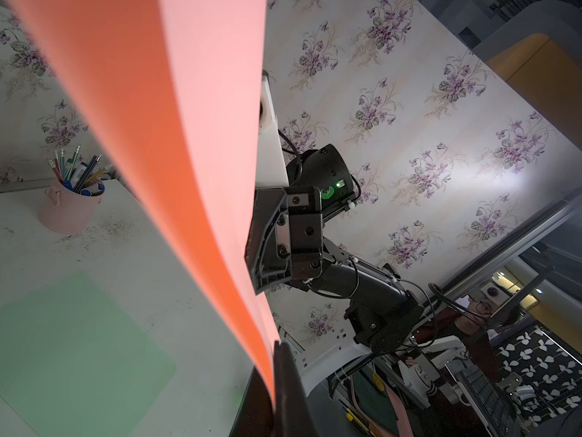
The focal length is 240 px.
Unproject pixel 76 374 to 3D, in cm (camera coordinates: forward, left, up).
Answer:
(39.7, 36.6, -24.9)

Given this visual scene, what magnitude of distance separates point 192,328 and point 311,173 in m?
0.539

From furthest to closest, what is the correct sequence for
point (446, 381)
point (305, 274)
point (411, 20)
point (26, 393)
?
point (446, 381) → point (411, 20) → point (26, 393) → point (305, 274)

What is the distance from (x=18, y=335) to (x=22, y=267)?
0.134m

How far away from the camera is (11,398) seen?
0.328m

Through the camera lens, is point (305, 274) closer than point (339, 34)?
Yes

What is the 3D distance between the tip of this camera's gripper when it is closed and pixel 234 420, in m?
0.596

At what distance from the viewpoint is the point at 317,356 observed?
569mm

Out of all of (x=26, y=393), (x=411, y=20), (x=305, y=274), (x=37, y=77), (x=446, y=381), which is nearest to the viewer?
(x=305, y=274)

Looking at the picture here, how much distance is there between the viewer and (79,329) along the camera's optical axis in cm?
44.2

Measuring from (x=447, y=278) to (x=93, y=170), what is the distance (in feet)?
3.310

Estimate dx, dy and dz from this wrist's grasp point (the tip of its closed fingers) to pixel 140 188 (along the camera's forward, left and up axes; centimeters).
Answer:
(-4.8, 2.5, 5.5)

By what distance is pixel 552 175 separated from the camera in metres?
0.662

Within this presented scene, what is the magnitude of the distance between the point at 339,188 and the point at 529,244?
70.2 centimetres

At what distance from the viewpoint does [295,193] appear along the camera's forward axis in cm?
21.7

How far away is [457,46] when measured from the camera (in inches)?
25.29

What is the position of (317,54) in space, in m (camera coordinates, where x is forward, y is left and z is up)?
(0.696, -0.073, 0.436)

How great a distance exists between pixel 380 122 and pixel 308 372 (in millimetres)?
633

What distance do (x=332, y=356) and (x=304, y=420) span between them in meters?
0.518

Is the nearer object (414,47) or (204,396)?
(204,396)

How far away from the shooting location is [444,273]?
0.762 m

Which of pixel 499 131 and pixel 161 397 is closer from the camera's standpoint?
pixel 161 397

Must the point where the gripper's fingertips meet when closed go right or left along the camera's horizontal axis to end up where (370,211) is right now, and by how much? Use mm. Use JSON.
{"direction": "right", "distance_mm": 245}

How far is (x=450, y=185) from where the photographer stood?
0.714m

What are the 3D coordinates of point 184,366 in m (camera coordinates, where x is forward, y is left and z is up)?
(0.544, 0.242, -0.313)

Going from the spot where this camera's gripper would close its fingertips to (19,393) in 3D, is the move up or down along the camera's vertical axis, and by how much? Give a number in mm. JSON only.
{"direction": "down", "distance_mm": 192}

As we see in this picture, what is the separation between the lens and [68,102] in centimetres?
55.3
